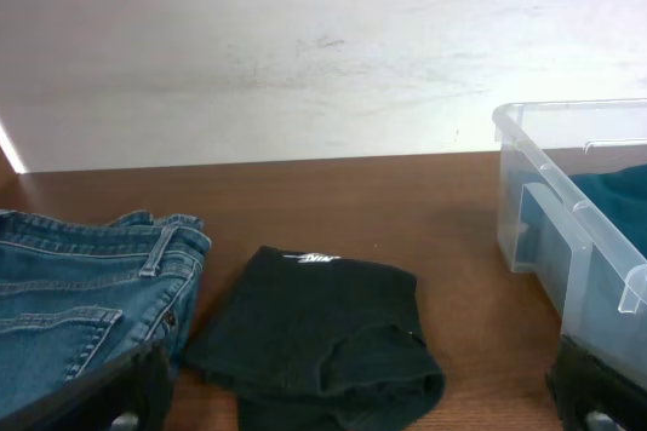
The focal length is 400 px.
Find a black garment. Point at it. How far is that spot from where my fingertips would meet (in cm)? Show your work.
Where the fingertips would meet: pixel (361, 358), depth ≈ 9.5 cm
Black garment: pixel (321, 333), depth ≈ 28.0 cm
Forward = object depth - fingertip depth = 28.0 - 9.5 = 18.5 cm
Right of the fingertips ≈ -3.0 cm
Down from the fingertips ≈ 4.8 cm
Straight-line distance = √(forward² + right² + down²) = √(18.5² + (-3.0)² + 4.8²) = 19.3 cm
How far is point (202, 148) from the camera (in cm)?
63.2
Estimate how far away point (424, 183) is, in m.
0.553
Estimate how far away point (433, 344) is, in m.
0.310
